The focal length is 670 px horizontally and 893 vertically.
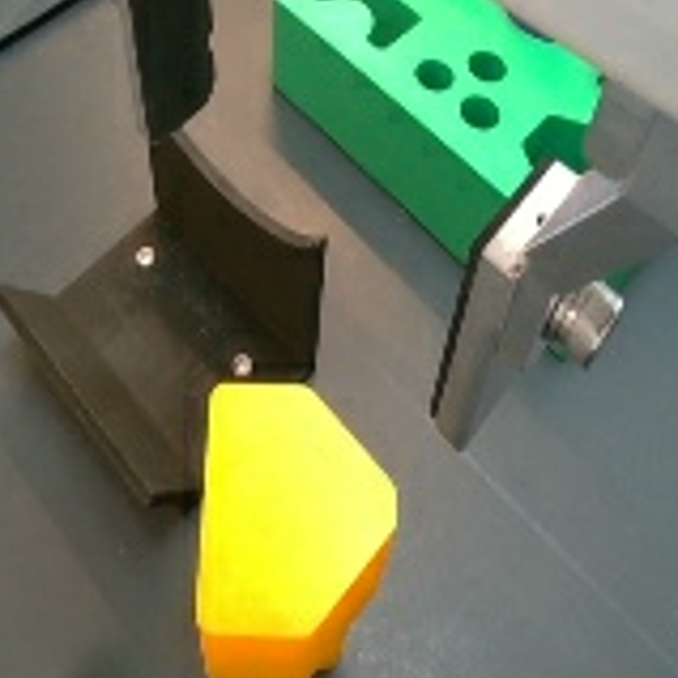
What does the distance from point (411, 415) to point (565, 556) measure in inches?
3.34

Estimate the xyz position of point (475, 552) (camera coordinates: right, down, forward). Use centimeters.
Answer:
(6.1, 7.3, 30.8)

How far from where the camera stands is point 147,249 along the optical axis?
0.35 m

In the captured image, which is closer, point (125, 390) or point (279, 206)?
point (125, 390)

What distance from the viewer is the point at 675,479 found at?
33.6 centimetres

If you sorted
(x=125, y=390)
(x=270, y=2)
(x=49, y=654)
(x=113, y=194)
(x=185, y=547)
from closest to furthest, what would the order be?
1. (x=49, y=654)
2. (x=185, y=547)
3. (x=125, y=390)
4. (x=113, y=194)
5. (x=270, y=2)

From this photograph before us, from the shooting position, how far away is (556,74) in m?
0.39

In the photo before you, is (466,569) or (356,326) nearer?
(466,569)

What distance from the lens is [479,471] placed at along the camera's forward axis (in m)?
0.33

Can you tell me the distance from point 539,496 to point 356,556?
0.16 m

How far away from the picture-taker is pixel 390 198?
40.6 centimetres

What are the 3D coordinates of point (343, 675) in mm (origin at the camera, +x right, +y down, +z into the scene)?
(2, 106, 277)

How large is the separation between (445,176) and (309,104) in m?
0.11

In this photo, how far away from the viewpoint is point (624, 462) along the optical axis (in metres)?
0.34

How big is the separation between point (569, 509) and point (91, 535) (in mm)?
222

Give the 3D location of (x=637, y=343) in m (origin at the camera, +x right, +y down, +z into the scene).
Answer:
(0.159, 0.002, 0.373)

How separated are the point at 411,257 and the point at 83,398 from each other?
19.2 cm

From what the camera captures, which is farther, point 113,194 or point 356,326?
point 113,194

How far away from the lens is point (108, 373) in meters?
0.32

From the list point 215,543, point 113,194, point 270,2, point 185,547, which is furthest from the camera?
point 270,2

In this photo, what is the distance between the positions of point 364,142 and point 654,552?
0.22 m

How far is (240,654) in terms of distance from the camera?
18.9cm

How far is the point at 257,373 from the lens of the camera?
33.1cm
